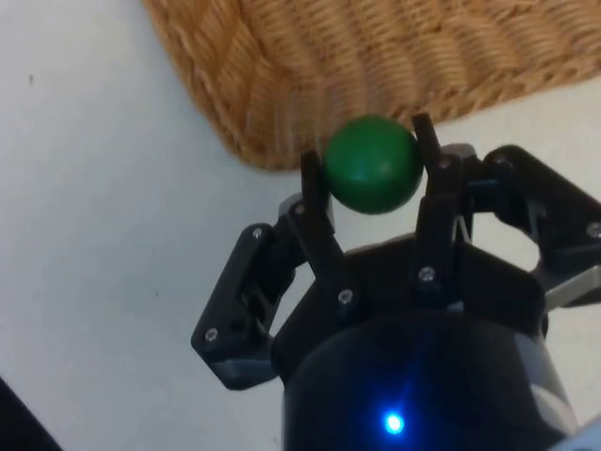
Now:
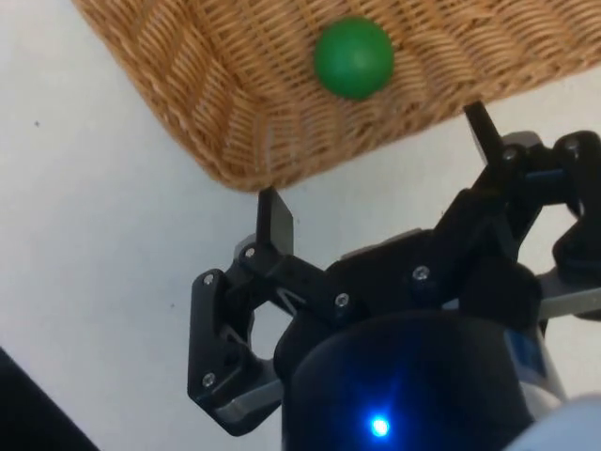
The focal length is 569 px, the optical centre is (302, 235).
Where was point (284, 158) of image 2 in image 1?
[307, 137]
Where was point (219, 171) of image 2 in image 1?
[239, 146]
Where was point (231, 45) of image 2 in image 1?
[262, 8]
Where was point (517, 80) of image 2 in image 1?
[566, 73]
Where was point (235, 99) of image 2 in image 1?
[258, 67]
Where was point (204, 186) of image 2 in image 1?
[205, 161]
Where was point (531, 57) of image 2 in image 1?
[580, 51]
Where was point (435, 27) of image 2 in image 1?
[478, 11]
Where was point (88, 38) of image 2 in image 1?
out of view
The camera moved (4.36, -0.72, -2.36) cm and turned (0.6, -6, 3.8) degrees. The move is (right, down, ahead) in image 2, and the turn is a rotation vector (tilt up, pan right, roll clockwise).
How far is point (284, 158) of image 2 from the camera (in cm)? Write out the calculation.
Match in image 1: (307, 137)
Lens distortion: small
With the camera's turn undone = (307, 137) rotated by (-0.6, 6, -3.8) degrees = (360, 140)
Parallax in x = 360 - 284 = 76 px
Pixels from centre = 360 - 302 = 58 px
Depth = (focal length * move right - pixels from centre * move ahead) / parallax = (569 * 4.36 - 58 * (-2.36)) / 76 = (2480.84 - (-136.88)) / 76 = 2617.72 / 76 = 34.4 cm
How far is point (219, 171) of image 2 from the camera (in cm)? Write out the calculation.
Match in image 1: (239, 146)
Lens distortion: small
With the camera's turn undone = (239, 146) rotated by (-0.6, 6, -3.8) degrees = (293, 155)
Parallax in x = 293 - 219 = 74 px
Pixels from centre = 293 - 302 = -9 px
Depth = (focal length * move right - pixels from centre * move ahead) / parallax = (569 * 4.36 - (-9) * (-2.36)) / 74 = (2480.84 - 21.24) / 74 = 2459.6 / 74 = 33.2 cm
